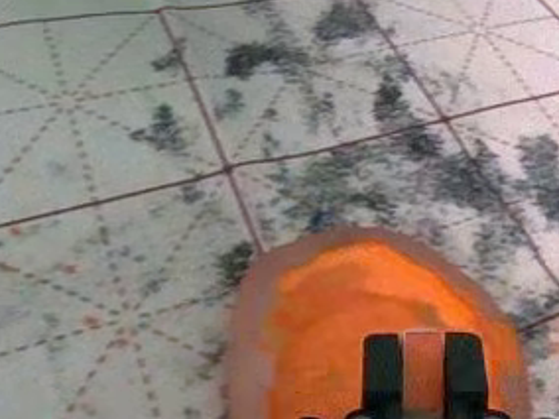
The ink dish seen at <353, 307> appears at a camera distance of 0.255 m.
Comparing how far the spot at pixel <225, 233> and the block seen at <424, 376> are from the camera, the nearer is the block seen at <424, 376>.
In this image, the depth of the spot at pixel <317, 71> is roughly 0.343 m.
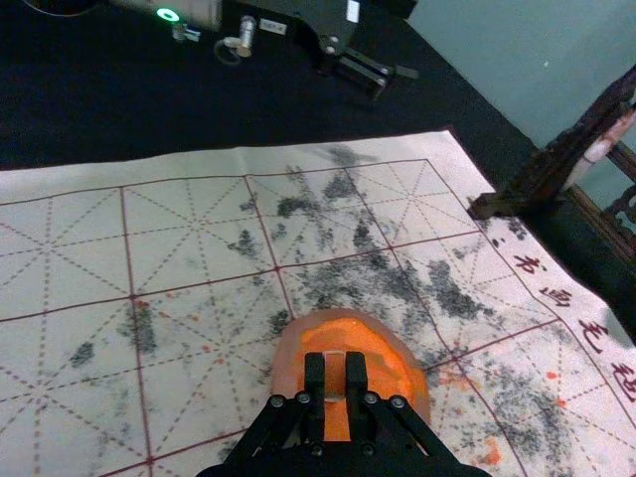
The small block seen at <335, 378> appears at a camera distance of 0.152 m.
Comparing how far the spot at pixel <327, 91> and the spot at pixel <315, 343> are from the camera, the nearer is the spot at pixel <315, 343>.
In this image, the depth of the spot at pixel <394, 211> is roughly 0.350 m.
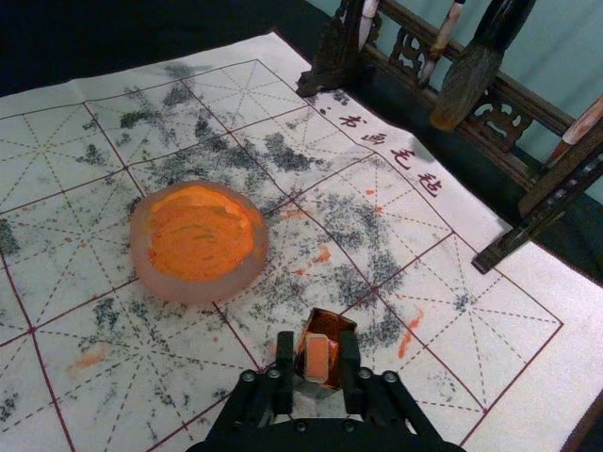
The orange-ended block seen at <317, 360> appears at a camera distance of 0.151 m.
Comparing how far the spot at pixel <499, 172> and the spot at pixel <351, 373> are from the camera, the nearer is the spot at pixel <351, 373>.
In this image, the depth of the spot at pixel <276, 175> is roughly 0.323 m.
